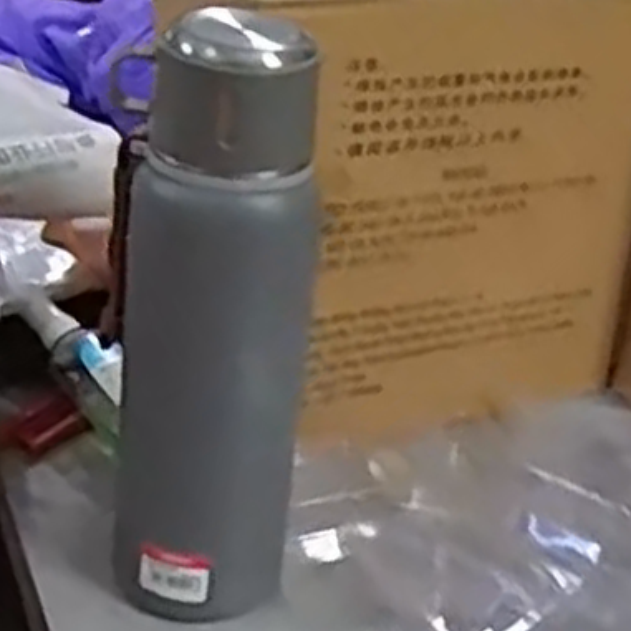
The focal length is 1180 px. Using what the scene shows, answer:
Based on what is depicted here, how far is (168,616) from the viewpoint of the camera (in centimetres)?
57.7

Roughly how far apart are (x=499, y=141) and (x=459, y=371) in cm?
14.9

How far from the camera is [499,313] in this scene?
0.727 m

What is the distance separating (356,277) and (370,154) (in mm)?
74

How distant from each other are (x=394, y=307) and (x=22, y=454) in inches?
8.88

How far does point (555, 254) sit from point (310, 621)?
0.902ft

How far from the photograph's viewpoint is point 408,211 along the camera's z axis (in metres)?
0.660

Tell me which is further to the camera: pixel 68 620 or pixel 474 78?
pixel 474 78

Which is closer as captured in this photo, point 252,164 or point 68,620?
point 252,164

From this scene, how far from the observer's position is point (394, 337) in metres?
0.699

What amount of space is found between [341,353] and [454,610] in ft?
0.550

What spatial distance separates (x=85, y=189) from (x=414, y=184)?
0.180 metres

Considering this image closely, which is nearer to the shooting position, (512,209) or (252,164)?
(252,164)

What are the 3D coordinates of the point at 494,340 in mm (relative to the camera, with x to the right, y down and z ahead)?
(110, 14, 733)

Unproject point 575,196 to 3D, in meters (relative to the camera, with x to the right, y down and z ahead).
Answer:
(0.157, -0.072, 0.711)

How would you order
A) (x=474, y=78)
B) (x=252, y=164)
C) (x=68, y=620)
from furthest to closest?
(x=474, y=78) > (x=68, y=620) > (x=252, y=164)

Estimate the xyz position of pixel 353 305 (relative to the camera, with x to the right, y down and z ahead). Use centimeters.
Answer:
(2.2, -0.6, 67.4)

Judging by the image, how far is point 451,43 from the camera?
62.3cm

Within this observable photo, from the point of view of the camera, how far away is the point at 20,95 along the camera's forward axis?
0.753 m

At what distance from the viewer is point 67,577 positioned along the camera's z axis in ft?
1.937

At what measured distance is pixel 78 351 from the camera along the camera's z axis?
708 millimetres

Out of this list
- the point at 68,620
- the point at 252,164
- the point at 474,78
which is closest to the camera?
the point at 252,164

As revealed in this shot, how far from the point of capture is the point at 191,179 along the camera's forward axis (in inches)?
19.27
